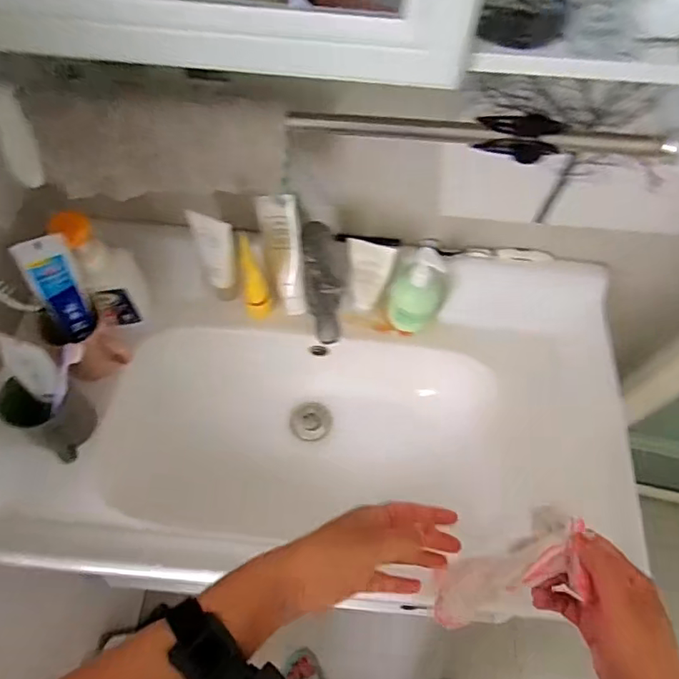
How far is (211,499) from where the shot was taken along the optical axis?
803mm

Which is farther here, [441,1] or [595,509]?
[595,509]

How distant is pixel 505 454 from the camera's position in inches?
27.45

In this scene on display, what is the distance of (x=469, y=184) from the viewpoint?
26.32 inches

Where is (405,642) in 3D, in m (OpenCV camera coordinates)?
(0.154, 0.704, 1.216)

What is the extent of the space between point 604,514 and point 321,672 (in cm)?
86.2

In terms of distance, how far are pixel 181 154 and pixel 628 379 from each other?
2.493ft

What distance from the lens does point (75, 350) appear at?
578 millimetres

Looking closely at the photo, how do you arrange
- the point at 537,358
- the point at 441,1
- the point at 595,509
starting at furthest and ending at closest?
1. the point at 537,358
2. the point at 595,509
3. the point at 441,1

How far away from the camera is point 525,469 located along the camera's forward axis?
0.682m

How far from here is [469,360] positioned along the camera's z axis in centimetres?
73.2

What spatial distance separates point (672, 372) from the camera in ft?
2.679

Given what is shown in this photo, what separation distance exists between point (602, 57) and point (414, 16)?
16.2cm

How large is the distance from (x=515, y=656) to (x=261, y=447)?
0.803m

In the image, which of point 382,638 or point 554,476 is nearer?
point 554,476

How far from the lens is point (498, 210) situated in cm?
68.8

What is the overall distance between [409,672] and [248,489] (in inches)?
27.75

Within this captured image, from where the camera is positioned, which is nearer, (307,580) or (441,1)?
(441,1)

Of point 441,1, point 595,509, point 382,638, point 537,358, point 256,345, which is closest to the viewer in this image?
point 441,1

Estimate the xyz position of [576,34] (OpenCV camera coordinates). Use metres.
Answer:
(0.183, -0.235, 0.403)

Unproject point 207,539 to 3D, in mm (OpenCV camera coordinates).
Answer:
(-201, 304, 796)

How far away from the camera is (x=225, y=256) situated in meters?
0.690

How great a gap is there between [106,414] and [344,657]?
0.872 metres
